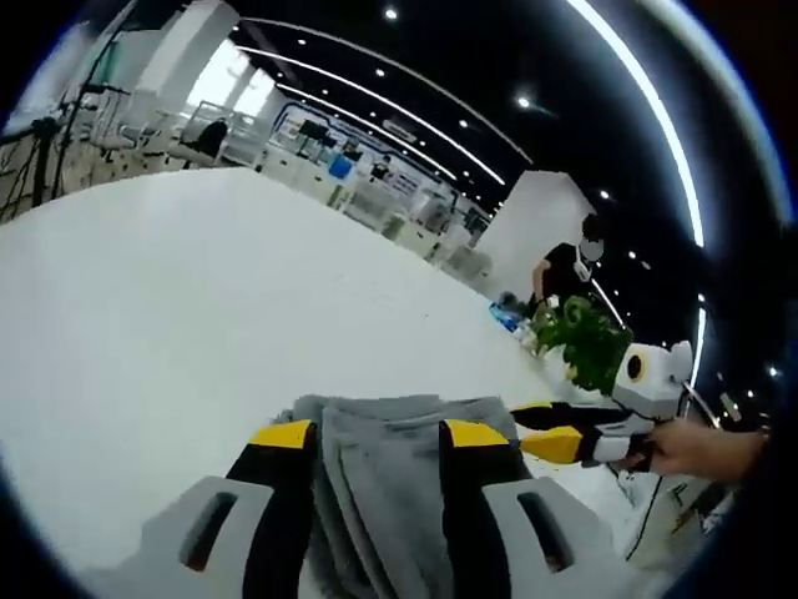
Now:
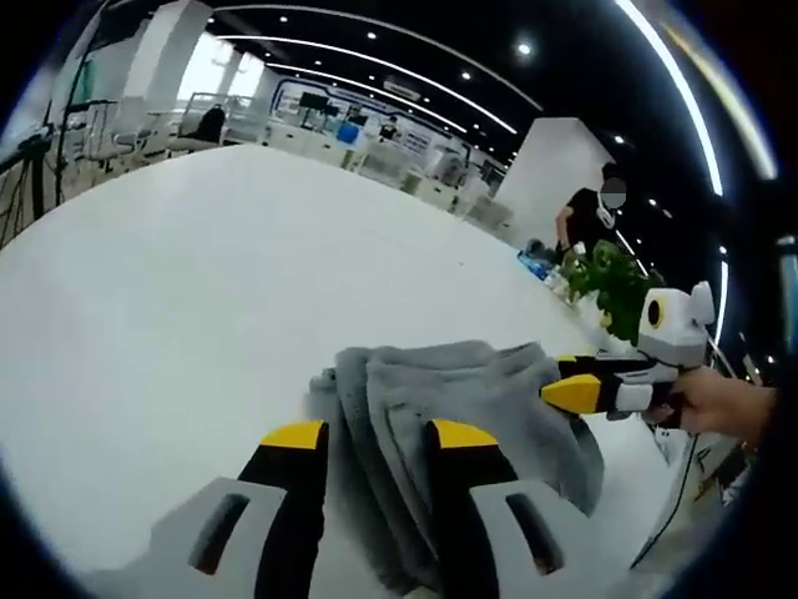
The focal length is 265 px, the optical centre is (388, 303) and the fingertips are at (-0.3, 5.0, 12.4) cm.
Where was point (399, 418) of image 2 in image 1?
[351, 456]
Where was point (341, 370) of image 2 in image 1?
[298, 412]
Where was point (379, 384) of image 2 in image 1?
[332, 428]
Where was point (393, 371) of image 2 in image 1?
[343, 418]
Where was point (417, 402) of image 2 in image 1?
[366, 446]
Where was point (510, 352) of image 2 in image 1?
[465, 403]
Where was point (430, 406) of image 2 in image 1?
[379, 451]
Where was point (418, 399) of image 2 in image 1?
[367, 444]
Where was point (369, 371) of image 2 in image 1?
[324, 415]
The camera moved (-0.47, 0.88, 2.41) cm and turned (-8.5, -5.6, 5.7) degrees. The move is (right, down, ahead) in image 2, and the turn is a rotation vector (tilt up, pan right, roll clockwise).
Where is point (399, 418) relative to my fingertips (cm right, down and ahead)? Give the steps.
Same point in image 1: (351, 456)
Lens distortion: too large to triangulate
Depth ≈ 11.9 cm
Right of the camera ≈ 0.5 cm
Down from the camera ≈ 5.5 cm
From the fingertips = (right, down, depth) - fingertips = (0.5, 5.5, 11.9) - (-0.3, 5.0, 12.4) = (0.8, 0.5, -0.5) cm
Between the fingers? yes
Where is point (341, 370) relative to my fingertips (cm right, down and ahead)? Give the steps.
Same point in image 1: (298, 412)
Lens distortion: small
Without the rotation = (298, 412) rotated by (8.5, 5.6, -5.7) degrees = (338, 373)
Disparity in x = 338 - 341 = -3 px, too small to triangulate
Depth ≈ 14.9 cm
Right of the camera ≈ -2.8 cm
Down from the camera ≈ 3.9 cm
From the fingertips = (right, down, depth) - fingertips = (-2.8, 3.9, 14.9) - (-0.3, 5.0, 12.4) = (-2.5, -1.1, 2.5) cm
Between the fingers? no
